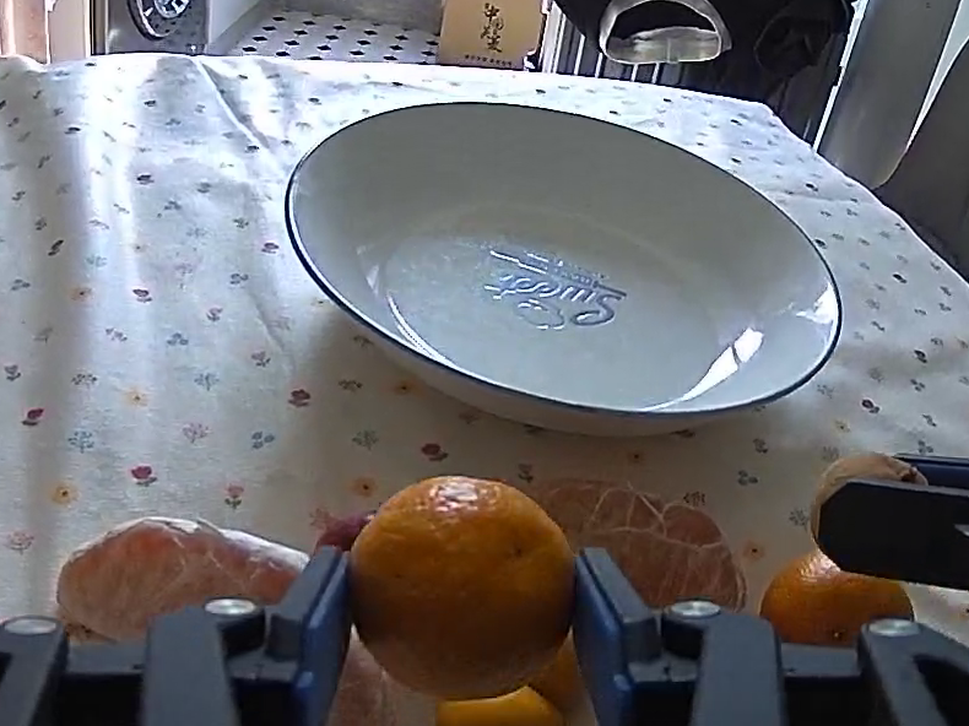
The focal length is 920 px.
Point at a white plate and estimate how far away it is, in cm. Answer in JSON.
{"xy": [569, 272], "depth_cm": 36.6}
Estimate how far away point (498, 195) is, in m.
0.392
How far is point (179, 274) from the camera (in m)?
0.334
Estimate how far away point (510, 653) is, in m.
0.135
